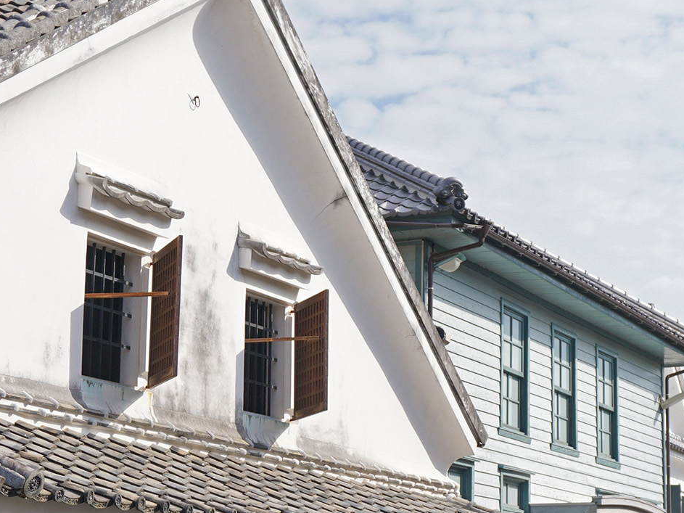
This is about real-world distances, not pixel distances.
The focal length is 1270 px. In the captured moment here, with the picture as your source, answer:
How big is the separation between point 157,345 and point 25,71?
2.62 metres

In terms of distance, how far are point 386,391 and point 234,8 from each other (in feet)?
15.4

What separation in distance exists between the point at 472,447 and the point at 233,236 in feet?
15.3

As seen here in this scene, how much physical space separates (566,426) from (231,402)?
9.26 meters

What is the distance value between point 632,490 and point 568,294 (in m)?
5.18

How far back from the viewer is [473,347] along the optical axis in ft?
58.4

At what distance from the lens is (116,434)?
1111 cm

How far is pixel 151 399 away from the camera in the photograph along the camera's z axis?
11.6m

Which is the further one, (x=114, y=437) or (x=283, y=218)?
(x=283, y=218)

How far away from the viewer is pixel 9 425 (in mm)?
9942

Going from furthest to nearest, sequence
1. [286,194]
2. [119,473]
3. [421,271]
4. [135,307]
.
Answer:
[421,271]
[286,194]
[135,307]
[119,473]

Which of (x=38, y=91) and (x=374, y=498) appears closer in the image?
(x=38, y=91)

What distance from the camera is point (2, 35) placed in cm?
1042

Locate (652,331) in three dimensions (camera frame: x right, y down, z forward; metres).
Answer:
(5.50, 1.31, 22.11)

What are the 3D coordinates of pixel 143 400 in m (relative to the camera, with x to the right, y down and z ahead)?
(-1.75, 1.29, 11.47)

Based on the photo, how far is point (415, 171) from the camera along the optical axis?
18.3m

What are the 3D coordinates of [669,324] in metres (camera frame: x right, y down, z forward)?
(6.00, 1.24, 22.82)

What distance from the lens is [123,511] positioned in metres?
9.21

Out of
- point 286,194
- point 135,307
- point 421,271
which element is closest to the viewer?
point 135,307

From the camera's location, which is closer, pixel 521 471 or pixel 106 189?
pixel 106 189

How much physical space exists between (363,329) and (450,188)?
260 centimetres

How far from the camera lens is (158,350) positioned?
37.9 ft

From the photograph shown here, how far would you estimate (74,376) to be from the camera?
10881 mm
